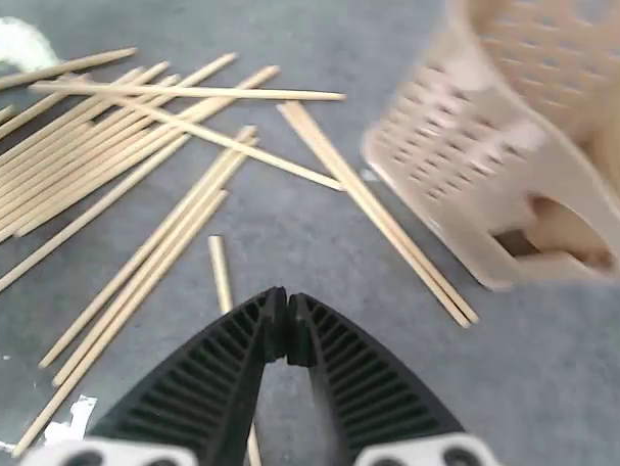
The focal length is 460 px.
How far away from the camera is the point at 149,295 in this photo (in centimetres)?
29.2

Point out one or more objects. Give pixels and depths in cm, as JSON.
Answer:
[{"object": "basket", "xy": [498, 157], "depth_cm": 20.1}]

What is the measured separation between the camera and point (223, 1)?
1.064 feet

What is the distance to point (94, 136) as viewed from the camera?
0.301 m

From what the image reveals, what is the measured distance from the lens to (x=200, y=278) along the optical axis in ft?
0.972

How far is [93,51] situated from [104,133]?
60 millimetres

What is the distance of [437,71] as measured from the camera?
0.634ft

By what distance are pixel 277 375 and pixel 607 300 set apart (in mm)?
225

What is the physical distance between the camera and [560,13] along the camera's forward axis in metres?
0.202

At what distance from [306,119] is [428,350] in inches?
6.78

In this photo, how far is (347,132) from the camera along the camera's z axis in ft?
1.043

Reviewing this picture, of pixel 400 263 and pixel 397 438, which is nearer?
pixel 397 438

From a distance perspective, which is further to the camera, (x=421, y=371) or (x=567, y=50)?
(x=421, y=371)

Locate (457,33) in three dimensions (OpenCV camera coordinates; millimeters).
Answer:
(54, -73, 169)

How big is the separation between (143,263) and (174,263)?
0.062ft

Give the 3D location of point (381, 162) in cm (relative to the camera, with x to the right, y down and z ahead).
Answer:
(4.7, -4.6, 30.3)

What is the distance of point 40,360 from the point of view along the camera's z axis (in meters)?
0.281

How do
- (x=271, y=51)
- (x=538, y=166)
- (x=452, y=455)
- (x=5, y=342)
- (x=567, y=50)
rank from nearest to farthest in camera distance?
1. (x=452, y=455)
2. (x=538, y=166)
3. (x=567, y=50)
4. (x=5, y=342)
5. (x=271, y=51)
